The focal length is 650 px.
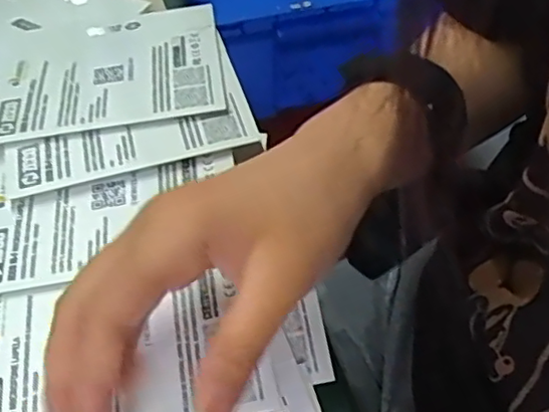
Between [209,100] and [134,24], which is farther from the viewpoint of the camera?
[134,24]

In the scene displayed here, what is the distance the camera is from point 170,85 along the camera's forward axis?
13.30 inches

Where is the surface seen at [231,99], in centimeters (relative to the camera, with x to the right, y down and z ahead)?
(-2.2, -5.4, 33.1)

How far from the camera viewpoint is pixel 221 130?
0.318 metres

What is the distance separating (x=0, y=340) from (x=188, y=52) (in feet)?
0.592

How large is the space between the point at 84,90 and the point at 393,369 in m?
0.248

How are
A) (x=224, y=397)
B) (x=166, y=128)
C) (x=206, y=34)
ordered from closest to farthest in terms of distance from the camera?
(x=224, y=397)
(x=166, y=128)
(x=206, y=34)

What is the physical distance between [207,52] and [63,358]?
204 mm

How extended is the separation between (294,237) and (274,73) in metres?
0.502

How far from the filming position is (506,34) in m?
0.360

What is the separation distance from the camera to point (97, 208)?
11.77 inches

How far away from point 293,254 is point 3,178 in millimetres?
173

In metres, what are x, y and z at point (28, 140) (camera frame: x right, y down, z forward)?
(-0.120, -0.032, 0.321)

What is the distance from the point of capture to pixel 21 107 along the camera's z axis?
33.7 centimetres

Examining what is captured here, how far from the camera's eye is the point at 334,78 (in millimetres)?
726

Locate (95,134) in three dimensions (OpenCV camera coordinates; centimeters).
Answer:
(-8.8, -3.5, 32.1)

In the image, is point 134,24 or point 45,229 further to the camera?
point 134,24

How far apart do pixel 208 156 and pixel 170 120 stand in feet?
0.097

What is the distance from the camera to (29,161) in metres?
0.315

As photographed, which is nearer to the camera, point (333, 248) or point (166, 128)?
point (333, 248)

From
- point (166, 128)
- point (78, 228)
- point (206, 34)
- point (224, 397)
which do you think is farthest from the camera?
point (206, 34)

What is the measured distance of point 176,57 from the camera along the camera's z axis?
35.8cm

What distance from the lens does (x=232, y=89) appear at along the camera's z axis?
0.337 m
